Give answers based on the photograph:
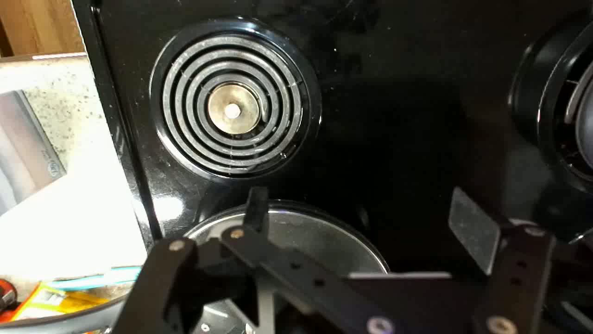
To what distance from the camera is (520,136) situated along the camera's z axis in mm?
375

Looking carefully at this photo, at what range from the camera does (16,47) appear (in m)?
1.26

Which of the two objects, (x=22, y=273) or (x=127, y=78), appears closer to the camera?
(x=127, y=78)

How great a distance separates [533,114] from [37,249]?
0.68 m

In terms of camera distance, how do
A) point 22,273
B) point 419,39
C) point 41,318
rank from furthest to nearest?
point 22,273 → point 41,318 → point 419,39

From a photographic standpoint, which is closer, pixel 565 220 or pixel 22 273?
pixel 565 220

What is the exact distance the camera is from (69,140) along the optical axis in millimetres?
444

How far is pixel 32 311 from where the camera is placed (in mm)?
501

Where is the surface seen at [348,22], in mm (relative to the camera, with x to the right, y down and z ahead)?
(49, -143, 335)

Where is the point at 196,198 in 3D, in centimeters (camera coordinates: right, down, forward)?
(-12.6, 3.8, 42.0)

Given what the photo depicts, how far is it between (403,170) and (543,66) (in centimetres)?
17.3

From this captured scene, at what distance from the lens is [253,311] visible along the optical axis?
105 mm

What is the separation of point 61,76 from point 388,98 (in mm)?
387

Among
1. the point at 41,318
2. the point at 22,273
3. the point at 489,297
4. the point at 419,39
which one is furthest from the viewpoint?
the point at 22,273

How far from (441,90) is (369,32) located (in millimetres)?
98

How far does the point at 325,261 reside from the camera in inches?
14.02

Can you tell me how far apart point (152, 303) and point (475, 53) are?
1.206 ft

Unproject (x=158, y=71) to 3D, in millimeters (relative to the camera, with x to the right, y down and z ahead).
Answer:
(-147, -101, 357)

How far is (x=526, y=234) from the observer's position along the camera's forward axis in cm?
11.6

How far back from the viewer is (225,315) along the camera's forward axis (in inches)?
15.90

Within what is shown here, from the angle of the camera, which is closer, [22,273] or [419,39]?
[419,39]

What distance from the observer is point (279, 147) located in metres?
0.38

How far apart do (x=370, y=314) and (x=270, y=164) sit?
12.96 inches
